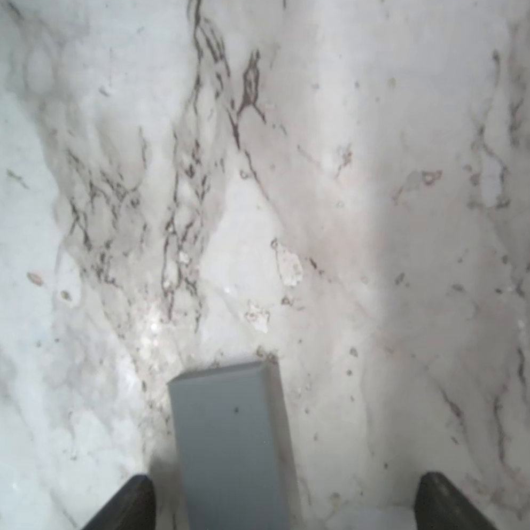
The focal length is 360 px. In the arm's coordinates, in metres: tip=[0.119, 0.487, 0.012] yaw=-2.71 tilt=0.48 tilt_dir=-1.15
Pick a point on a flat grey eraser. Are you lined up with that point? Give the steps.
Flat grey eraser: pixel (232, 463)
Where the gripper would land: (277, 498)
Offset right in the image ≈ -0.011 m
Offset up in the image ≈ 0.012 m
Image right, in the arm's axes = (cos(yaw), sin(yaw)) = (cos(-2.71), sin(-2.71)) = (-0.908, -0.418)
Image up, in the arm's axes = (-sin(yaw), cos(yaw)) = (0.418, -0.908)
Move = offset right × image right + offset up × image up = -0.011 × (-0.908, -0.418) + 0.012 × (0.418, -0.908) = (0.015, -0.006) m
Goal = tip + move = (0.119, 0.487) + (0.015, -0.006) = (0.134, 0.481) m
Distance to move = √(0.015² + (-0.006)²) = 0.016 m
Lined up (within 0.02 m)? 0.016 < 0.02, so yes
